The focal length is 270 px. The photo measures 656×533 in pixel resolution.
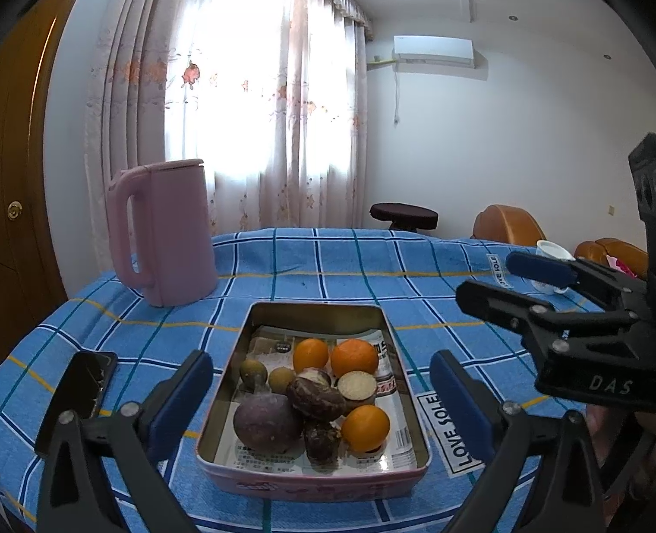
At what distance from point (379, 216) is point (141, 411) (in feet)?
7.20

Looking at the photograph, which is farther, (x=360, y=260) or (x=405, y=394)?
(x=360, y=260)

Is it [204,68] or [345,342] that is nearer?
[345,342]

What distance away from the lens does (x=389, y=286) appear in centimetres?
43.6

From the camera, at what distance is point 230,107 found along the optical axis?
39.81 inches

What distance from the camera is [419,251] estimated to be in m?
0.50

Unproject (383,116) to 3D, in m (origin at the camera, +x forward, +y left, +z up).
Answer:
(2.336, -0.572, 1.526)

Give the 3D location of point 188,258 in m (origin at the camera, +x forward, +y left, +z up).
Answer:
(0.351, 0.205, 0.014)

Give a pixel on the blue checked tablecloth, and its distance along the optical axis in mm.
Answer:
[371,267], 476 mm

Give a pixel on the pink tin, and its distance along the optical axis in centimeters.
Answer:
(315, 485), 11.3 centimeters

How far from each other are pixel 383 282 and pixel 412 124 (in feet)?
8.00

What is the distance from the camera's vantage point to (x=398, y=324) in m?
0.33

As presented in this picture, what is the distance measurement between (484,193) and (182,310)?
2.64m

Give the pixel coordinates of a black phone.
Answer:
(80, 386)

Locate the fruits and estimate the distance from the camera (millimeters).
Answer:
(366,428), 162 millimeters

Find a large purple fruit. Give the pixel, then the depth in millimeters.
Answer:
[262, 423], 147 millimeters

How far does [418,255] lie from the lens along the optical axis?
1.619 feet

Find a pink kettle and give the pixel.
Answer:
(166, 233)

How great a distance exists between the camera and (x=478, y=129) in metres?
1.98

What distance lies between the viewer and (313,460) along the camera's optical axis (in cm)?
14.6

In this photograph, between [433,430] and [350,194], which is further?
[350,194]

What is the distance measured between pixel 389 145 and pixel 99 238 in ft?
8.34

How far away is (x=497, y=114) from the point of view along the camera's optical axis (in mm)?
1826
